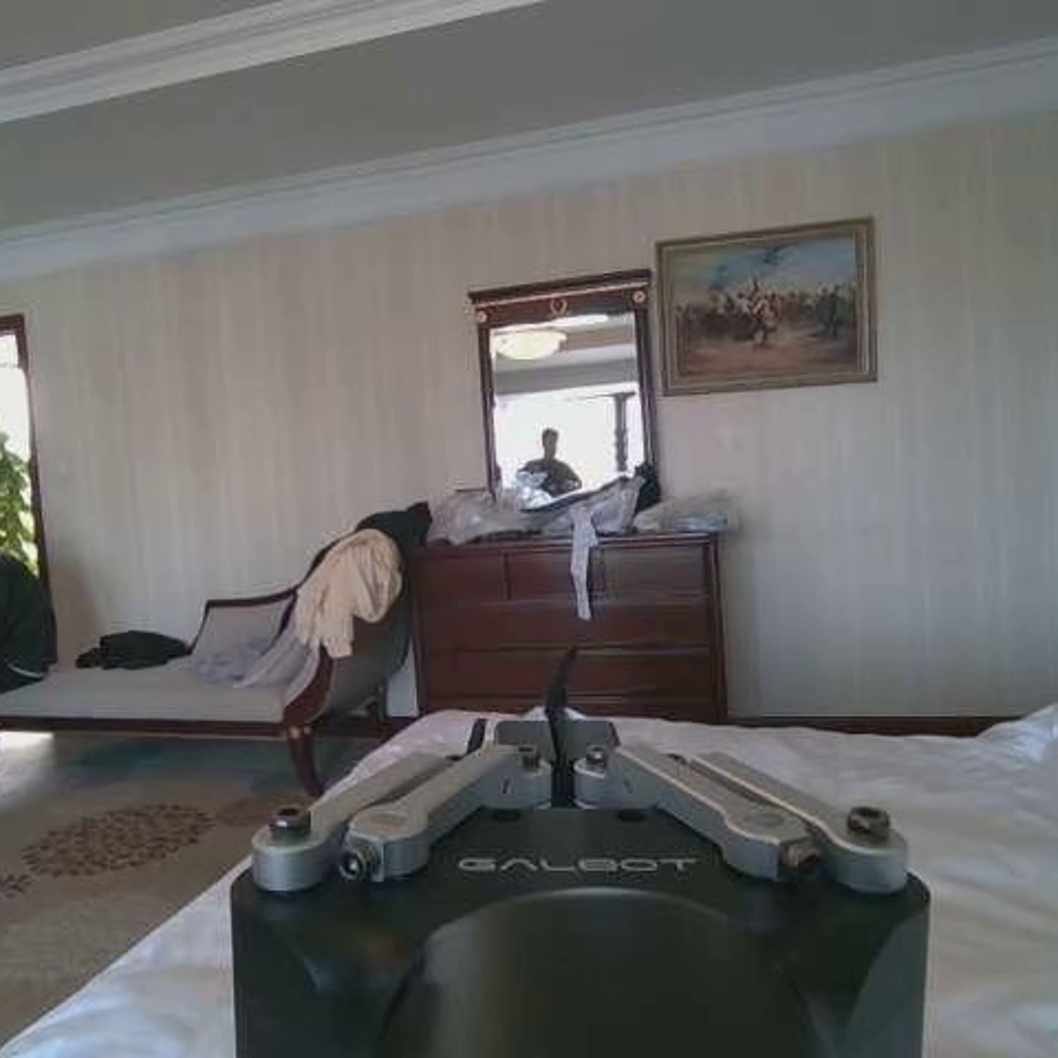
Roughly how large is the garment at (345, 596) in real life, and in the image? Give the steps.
True size ≈ 47.7 cm
Endpoints: (309, 644), (389, 538)
Size in pixels = sqrt((389 - 309)^2 + (644 - 538)^2) = 133 px
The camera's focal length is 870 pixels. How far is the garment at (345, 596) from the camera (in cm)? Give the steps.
Distance from the camera = focal length * true size / size in pixels = 870 * 47.7 / 133 = 312.0 cm
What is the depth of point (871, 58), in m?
3.051
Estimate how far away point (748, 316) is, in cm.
338.1
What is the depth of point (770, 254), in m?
3.341
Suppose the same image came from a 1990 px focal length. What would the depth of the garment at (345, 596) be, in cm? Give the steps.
Distance from the camera = focal length * true size / size in pixels = 1990 * 47.7 / 133 = 713.7 cm
